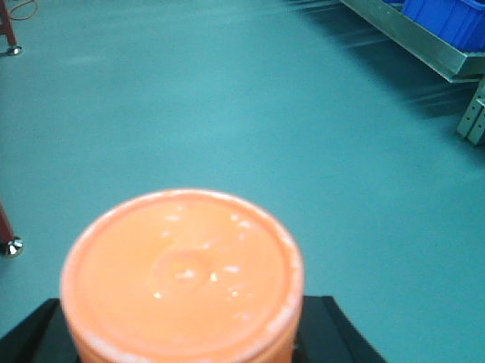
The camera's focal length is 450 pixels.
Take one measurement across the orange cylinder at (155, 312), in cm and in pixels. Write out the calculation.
True span ≈ 4.9 cm
Edge pixels: (64, 312), (300, 312)
Span in the image = 300 - 64 = 236 px
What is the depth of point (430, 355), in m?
1.19
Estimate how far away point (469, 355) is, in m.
1.19
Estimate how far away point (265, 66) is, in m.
2.23
